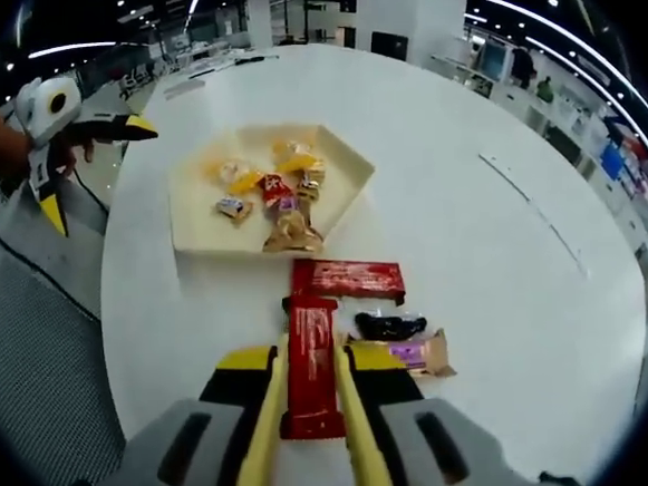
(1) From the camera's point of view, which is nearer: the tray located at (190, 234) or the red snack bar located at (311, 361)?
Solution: red snack bar
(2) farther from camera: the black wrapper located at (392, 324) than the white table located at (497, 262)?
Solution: no
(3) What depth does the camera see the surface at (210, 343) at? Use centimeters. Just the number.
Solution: 15.1
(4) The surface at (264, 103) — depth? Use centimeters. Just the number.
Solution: 41.7
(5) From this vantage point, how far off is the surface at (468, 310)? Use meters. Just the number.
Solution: 0.170
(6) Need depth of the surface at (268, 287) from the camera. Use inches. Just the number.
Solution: 7.2
